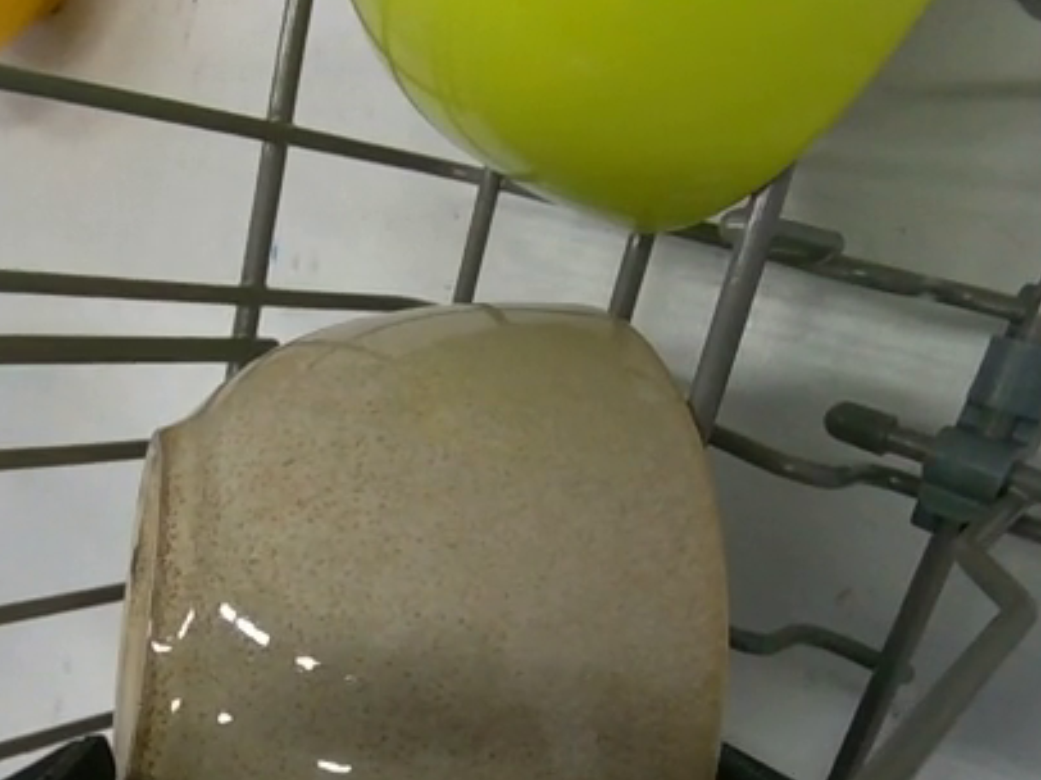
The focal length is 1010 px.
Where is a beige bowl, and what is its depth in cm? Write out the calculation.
Position in the image: (421, 665)
Opposite edges: (122, 640), (725, 681)
Span in pixels = sqrt((725 - 122)^2 + (681 - 640)^2) = 604 px
Actual span: about 7.0 cm
Distance from the camera = focal length * actual span / span in pixels = 1010 * 7.0 / 604 = 11.7 cm
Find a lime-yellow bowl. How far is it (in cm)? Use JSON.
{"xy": [639, 24], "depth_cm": 10.5}
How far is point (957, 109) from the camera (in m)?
0.167
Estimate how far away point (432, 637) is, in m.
0.108
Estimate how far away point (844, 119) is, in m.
0.180
